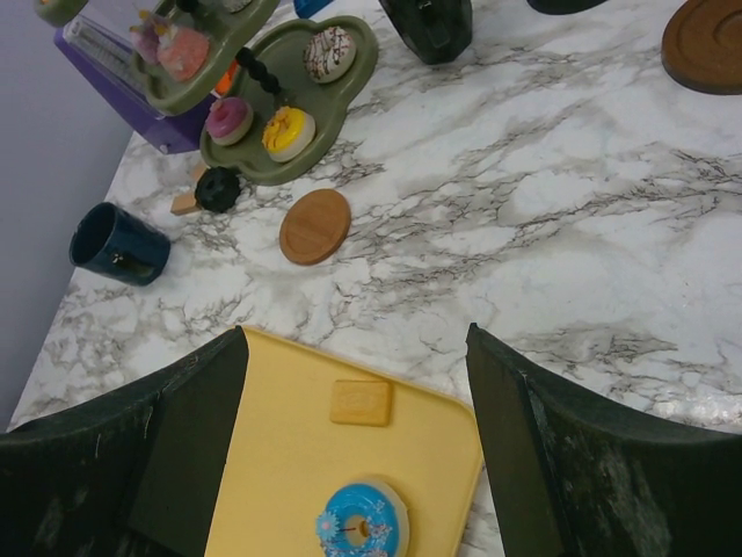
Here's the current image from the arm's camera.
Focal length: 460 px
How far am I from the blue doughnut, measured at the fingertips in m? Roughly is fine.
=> 0.23
